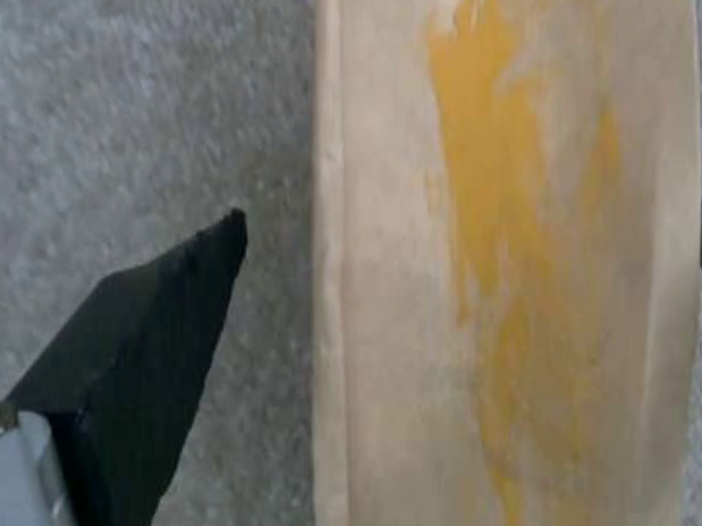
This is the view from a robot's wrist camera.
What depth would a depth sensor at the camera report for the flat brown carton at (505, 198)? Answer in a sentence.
That's 4.2 inches.
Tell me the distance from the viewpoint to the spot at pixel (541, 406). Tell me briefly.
Around 4.1 inches.
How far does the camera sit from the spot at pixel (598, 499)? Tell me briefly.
Depth: 3.9 inches.
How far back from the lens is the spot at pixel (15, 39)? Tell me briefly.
Roughly 7.6 inches.
